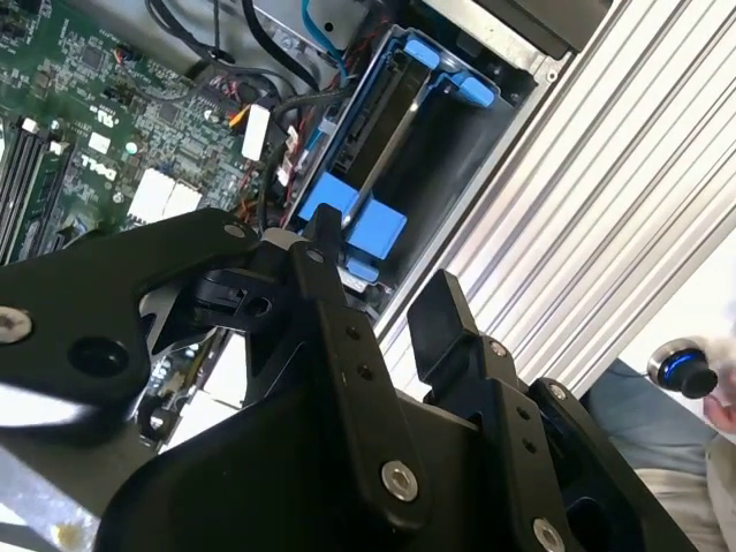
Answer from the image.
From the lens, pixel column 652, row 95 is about 37 cm away.
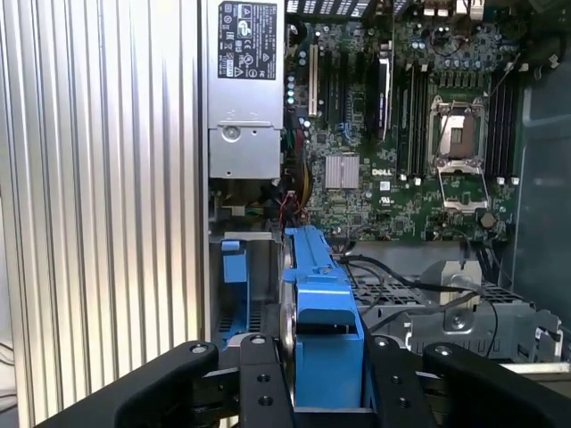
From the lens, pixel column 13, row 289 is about 48 cm away.
